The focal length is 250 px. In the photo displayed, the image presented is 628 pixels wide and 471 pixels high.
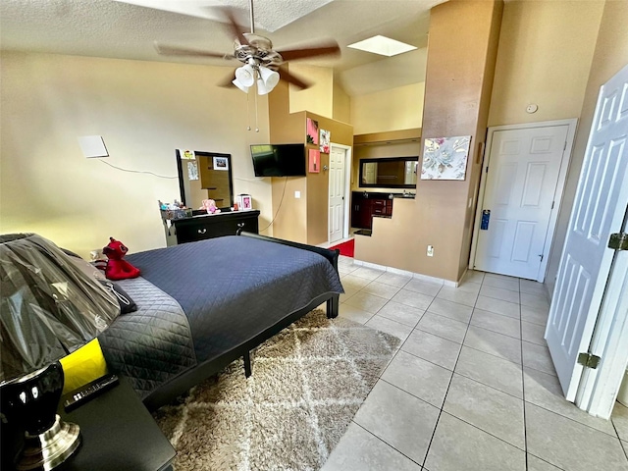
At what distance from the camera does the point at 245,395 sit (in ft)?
5.35

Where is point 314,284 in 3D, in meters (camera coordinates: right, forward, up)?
(0.00, 2.16, -0.41)

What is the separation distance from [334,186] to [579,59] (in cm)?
356

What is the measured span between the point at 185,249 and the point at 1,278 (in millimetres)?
1990

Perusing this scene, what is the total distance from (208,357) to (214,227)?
251 cm

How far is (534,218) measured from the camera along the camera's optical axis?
324 cm

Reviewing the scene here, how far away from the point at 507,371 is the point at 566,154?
274cm

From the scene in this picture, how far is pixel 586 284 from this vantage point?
1.52 m

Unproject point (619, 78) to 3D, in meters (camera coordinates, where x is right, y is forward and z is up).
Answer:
(1.75, 1.45, 0.90)

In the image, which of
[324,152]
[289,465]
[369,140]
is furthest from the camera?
[369,140]

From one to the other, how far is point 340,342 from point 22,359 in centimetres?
193

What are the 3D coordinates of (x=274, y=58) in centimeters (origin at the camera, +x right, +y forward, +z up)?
(-30, 193, 135)

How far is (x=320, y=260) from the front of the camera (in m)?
2.25

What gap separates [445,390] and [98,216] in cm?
388

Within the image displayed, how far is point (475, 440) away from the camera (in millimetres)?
1354

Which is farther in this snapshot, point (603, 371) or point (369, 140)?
point (369, 140)

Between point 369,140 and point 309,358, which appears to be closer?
point 309,358

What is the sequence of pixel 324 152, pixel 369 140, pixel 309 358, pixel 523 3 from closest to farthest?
pixel 309 358, pixel 523 3, pixel 324 152, pixel 369 140

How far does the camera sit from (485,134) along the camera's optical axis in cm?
334

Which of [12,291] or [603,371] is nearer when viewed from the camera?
[12,291]

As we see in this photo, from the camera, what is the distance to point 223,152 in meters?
4.04

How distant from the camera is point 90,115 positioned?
9.20 feet

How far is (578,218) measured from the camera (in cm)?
180
